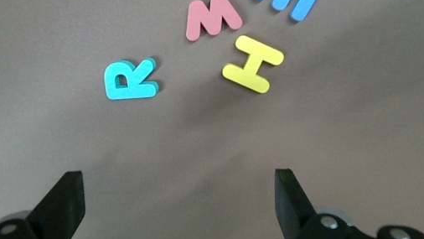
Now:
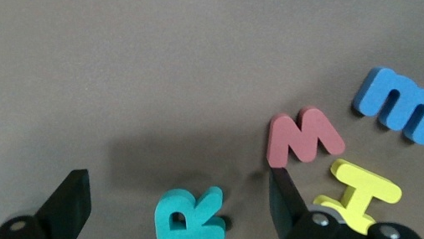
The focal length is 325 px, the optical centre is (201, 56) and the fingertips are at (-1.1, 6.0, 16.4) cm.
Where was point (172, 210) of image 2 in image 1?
[116, 73]
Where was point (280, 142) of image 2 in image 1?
[194, 20]
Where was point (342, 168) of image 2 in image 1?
[240, 39]
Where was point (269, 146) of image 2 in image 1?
[187, 24]
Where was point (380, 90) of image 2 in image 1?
out of view
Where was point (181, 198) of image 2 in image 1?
[123, 65]
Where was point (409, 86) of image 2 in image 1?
out of view
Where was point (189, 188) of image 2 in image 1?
[131, 59]
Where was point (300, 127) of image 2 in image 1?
[209, 8]
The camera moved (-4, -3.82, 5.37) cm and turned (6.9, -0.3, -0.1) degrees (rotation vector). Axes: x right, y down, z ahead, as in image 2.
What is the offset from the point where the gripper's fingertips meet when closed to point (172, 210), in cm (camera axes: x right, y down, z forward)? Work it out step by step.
Same point in image 1: (116, 73)
Lens distortion: small
With the camera's turn undone = (116, 73) rotated by (-6.9, 0.3, 0.1) degrees = (117, 112)
Shift in y = 112 − 210 = -98 px
Pixels from centre = 112 − 56 = 56 px
Depth = (focal length × move down − pixels from centre × move ahead) ÷ shift = (325 × (-3.82) − 56 × 5.37) ÷ (-98) = (-1241.5 − 300.72) ÷ (-98) = -1542.22 ÷ (-98) = 15.7 cm
Right of the camera = (x − centre x) × depth ÷ focal length = (172 − 201) × 15.7 ÷ 325 = -1.4 cm
Down from the camera = (y − centre y) × depth ÷ focal length = (210 − 56) × 15.7 ÷ 325 = 7.4 cm
Offset = (right, down, depth) − fingertips = (-1.4, 7.4, 15.7) − (-1.1, 6.0, 16.4) = (-0.3, 1.4, -0.7) cm
Between the fingers? maybe
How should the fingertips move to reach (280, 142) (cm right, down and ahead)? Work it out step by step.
Same point in image 1: (194, 20)
Lens distortion: small
With the camera's turn undone = (194, 20) rotated by (-6.9, 0.3, 0.1) degrees = (196, 59)
Shift in x = 196 − 280 = -84 px
Pixels from centre = 196 − 201 = -5 px
Depth = (focal length × move right − pixels from centre × move ahead) ÷ shift = (325 × (-4) − (-5) × 5.37) ÷ (-84) = (-1300 − (-26.85)) ÷ (-84) = -1273.15 ÷ (-84) = 15.2 cm
Right of the camera = (x − centre x) × depth ÷ focal length = (280 − 201) × 15.2 ÷ 325 = 3.7 cm
Down from the camera = (y − centre y) × depth ÷ focal length = (142 − 56) × 15.2 ÷ 325 = 4.0 cm
Offset = (right, down, depth) − fingertips = (3.7, 4.0, 15.2) − (-1.1, 6.0, 16.4) = (4.8, -2.0, -1.2) cm
Between the fingers? no
